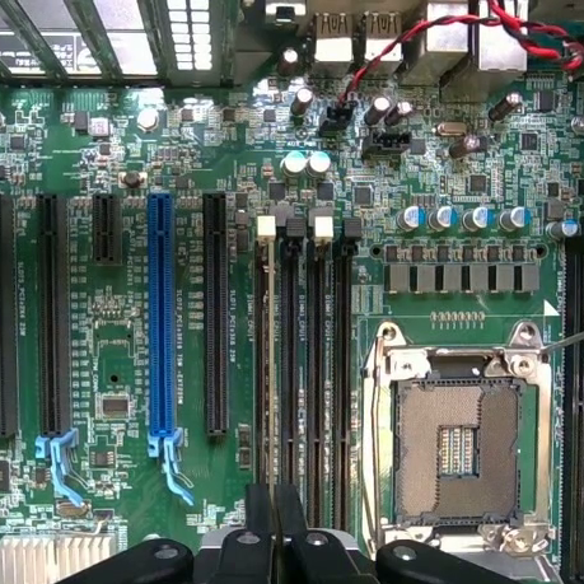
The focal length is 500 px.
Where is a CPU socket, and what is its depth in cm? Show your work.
Position in the image: (458, 452)
Endpoints: (458, 379), (458, 524)
Span in pixels = 524 − 379 = 145 px
Actual span ≈ 5.9 cm
Depth = focal length × actual span ÷ span in pixels = 500 × 5.9 ÷ 145 = 20.3 cm
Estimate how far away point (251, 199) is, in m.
0.20
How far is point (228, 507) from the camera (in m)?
0.20
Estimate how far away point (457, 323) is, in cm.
20.0
